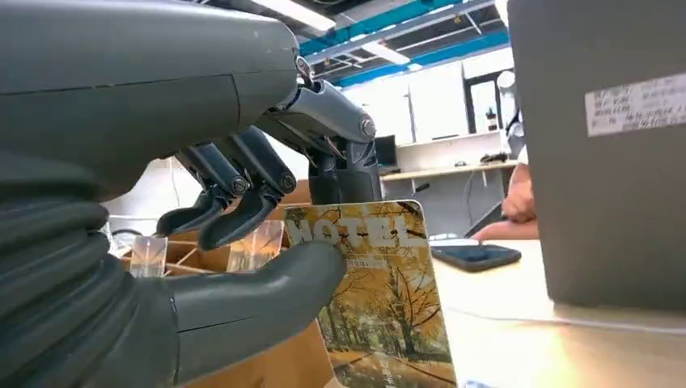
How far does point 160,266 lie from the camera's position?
26.4 centimetres

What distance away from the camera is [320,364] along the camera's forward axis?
0.764ft

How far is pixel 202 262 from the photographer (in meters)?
0.270
